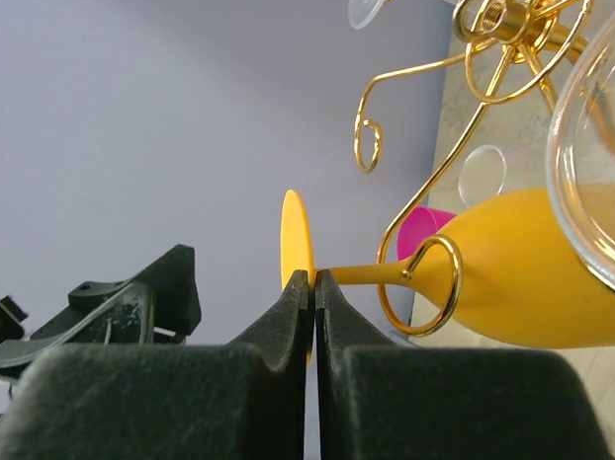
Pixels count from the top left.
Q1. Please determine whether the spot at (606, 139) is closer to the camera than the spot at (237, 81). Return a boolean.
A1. True

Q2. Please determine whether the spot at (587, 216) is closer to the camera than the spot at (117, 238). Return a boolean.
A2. True

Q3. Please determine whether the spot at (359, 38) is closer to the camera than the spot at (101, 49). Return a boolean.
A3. False

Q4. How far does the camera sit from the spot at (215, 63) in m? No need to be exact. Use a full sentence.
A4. Relative to the camera, the spot at (215, 63) sits at a depth of 0.64 m.

